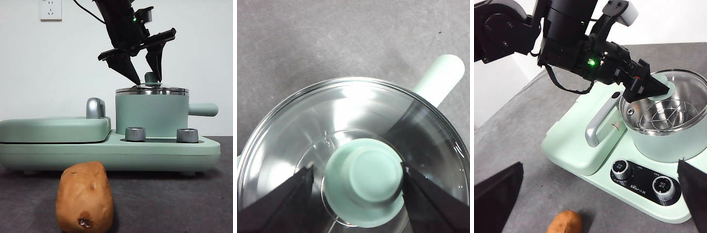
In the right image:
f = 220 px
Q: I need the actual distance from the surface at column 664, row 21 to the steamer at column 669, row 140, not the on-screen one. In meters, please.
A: 0.547 m
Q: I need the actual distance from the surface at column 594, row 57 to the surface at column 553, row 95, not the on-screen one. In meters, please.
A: 0.547 m
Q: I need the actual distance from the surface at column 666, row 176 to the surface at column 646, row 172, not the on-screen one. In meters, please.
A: 0.038 m
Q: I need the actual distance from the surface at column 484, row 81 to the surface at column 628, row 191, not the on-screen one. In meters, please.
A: 1.348 m
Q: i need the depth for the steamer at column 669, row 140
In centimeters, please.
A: 34.4 cm
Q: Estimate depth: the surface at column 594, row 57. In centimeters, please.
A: 31.1 cm
